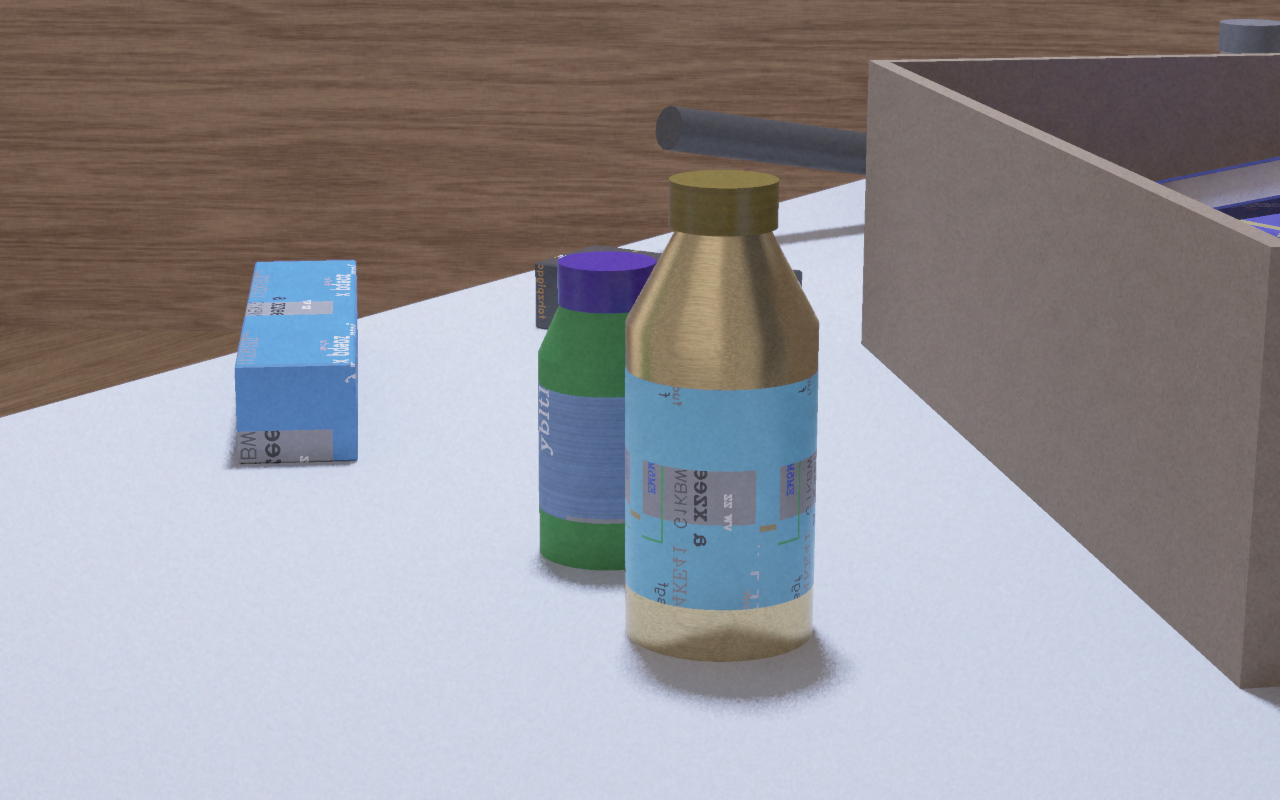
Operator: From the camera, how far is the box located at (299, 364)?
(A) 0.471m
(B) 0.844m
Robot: (B) 0.844m
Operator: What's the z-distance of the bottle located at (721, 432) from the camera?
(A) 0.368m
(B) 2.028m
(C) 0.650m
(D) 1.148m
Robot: (C) 0.650m
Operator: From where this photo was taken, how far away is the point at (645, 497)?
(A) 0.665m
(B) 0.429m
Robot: (A) 0.665m
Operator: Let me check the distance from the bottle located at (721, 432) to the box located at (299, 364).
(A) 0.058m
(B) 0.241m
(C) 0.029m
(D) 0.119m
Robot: (B) 0.241m
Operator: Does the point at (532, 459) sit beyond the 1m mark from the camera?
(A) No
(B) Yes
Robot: (A) No
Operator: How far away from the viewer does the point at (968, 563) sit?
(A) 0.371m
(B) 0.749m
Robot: (B) 0.749m
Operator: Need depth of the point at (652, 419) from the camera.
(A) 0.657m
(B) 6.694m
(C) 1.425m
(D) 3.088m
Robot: (A) 0.657m
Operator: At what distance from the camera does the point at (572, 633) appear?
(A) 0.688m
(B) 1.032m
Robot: (A) 0.688m
